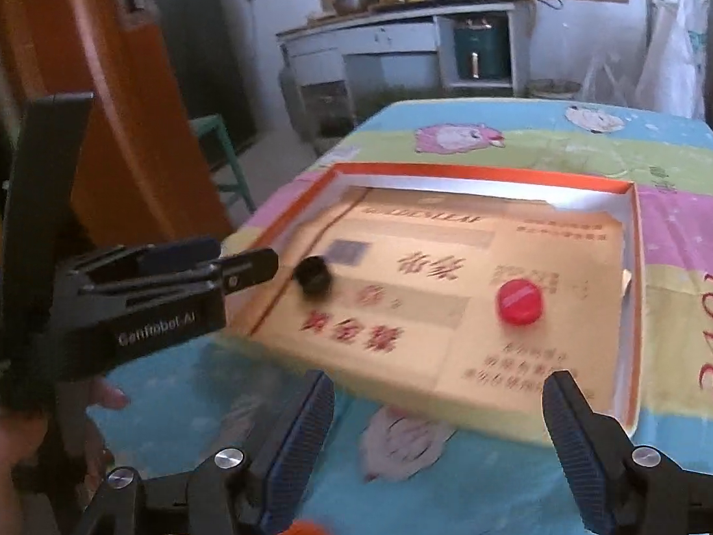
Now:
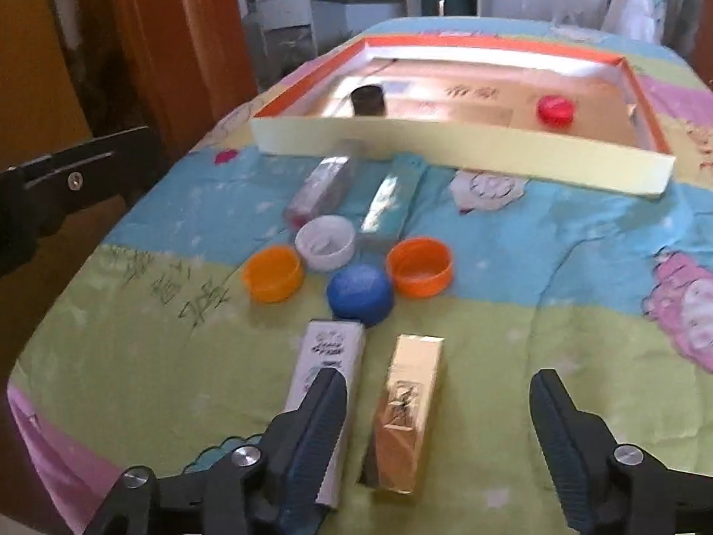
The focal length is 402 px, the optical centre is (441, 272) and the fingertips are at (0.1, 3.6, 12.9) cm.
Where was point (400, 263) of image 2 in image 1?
out of view
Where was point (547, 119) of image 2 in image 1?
[506, 320]
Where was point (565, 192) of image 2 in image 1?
[492, 455]
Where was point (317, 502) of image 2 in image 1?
out of view
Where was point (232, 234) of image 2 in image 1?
[173, 448]
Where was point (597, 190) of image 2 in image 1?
[535, 449]
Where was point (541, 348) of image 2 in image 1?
out of view
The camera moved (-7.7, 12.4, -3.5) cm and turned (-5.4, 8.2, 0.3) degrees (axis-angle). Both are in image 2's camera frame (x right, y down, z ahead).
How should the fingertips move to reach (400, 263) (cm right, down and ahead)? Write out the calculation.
In image 1: out of view, so can't triangulate
Estimated depth ≈ 18.8 cm
Right of the camera = (x − centre x) × depth / focal length = (400 − 441) × 18.8 / 402 = -1.9 cm
Down from the camera = (y − centre y) × depth / focal length = (263 − 272) × 18.8 / 402 = -0.4 cm
From the fingertips = (right, down, depth) − fingertips = (-1.9, -0.4, 18.8) − (0.1, 3.6, 12.9) = (-2.0, -4.0, 5.9) cm
Between the fingers? no
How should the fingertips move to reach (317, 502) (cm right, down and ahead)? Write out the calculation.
In image 1: out of view, so can't triangulate
Estimated depth ≈ 11.3 cm
Right of the camera ≈ -4.1 cm
Down from the camera ≈ 7.7 cm
From the fingertips = (right, down, depth) − fingertips = (-4.1, 7.7, 11.3) − (0.1, 3.6, 12.9) = (-4.2, 4.1, -1.6) cm
Between the fingers? no
